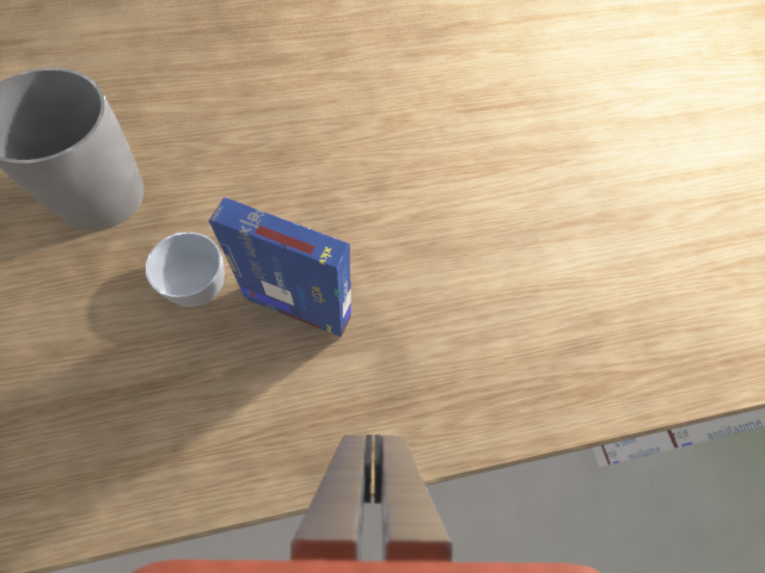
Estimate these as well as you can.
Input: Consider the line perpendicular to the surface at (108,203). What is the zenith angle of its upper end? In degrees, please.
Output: 84
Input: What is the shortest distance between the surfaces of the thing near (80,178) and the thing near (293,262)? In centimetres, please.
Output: 11.4
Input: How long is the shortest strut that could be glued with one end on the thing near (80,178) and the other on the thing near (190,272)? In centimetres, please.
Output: 5.2
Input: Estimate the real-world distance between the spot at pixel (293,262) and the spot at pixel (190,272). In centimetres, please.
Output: 14.1
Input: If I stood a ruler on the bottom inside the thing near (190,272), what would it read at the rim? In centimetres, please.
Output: 2.5
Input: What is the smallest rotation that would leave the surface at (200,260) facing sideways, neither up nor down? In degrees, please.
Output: 89
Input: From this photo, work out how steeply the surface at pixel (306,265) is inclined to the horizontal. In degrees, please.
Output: 90
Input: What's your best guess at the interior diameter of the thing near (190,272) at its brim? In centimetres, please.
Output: 5.1
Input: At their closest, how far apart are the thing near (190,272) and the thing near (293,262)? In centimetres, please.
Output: 1.7
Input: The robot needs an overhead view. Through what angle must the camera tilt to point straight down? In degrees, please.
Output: 26
